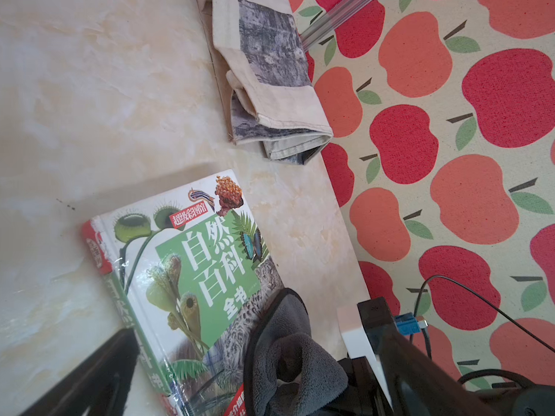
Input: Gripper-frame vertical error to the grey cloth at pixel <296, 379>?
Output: 0.17 m down
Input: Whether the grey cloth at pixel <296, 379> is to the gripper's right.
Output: yes
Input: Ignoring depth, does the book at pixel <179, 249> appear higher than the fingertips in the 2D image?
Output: yes
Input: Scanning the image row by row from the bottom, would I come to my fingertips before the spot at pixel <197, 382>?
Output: no
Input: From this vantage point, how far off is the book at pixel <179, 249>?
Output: roughly 0.23 m
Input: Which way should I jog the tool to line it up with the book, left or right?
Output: left
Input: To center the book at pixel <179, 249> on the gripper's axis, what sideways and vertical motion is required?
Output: 0.07 m left / 0.06 m down
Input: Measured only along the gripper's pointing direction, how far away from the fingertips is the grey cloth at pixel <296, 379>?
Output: roughly 0.08 m
